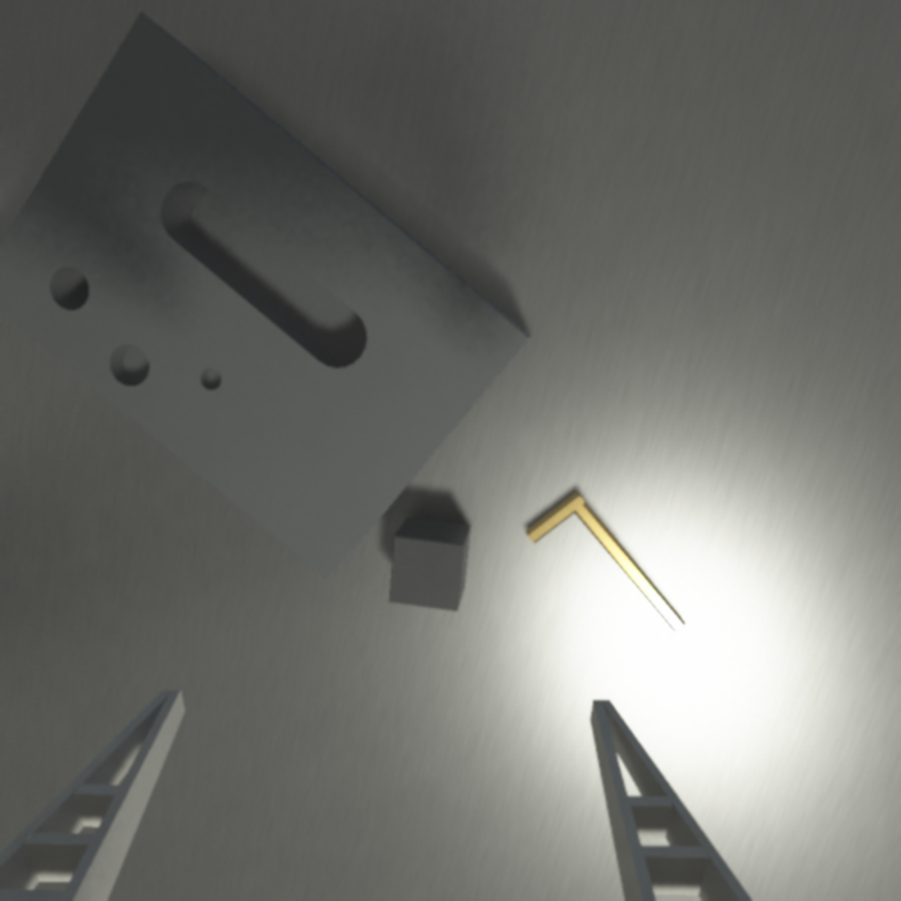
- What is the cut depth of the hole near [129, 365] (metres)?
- roughly 0.008 meters
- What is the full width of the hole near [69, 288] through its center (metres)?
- roughly 0.014 meters
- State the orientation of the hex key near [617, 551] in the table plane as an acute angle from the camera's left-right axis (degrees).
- roughly 50°
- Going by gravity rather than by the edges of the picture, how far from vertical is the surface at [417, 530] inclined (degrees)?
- roughly 0°
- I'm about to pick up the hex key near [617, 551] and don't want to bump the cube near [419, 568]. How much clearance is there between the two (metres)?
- roughly 0.019 meters
